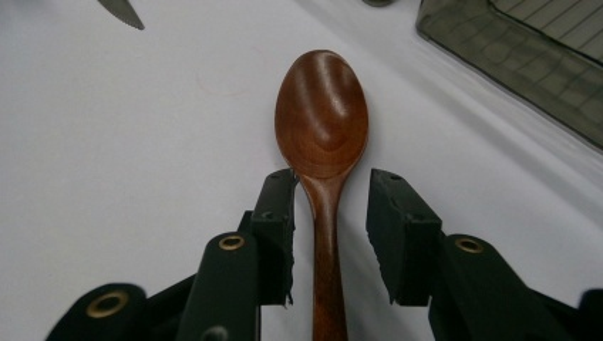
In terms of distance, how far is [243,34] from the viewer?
0.183m

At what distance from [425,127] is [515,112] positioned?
0.043m

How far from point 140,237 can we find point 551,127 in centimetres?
18.7

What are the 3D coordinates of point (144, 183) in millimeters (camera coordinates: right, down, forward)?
(-72, 6, 141)

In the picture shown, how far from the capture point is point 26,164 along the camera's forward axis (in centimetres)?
15.3

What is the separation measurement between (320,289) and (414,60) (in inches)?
5.07

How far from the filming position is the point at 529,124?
13.9 cm

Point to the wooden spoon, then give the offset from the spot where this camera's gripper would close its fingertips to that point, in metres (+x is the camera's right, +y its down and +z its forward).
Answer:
(322, 114), offset (-0.001, -0.029, 0.010)

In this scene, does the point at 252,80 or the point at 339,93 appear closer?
the point at 339,93

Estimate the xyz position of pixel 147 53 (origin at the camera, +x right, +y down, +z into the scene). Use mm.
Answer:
(-92, -70, 183)

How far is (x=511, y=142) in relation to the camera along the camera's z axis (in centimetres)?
13.4

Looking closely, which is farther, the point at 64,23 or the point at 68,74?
the point at 64,23

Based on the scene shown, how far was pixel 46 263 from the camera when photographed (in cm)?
12.7

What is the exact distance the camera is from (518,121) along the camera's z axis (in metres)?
0.140

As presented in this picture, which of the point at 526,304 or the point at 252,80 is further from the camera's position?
the point at 252,80

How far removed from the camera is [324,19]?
182 mm

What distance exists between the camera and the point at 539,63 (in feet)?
0.430

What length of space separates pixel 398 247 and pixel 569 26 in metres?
0.178
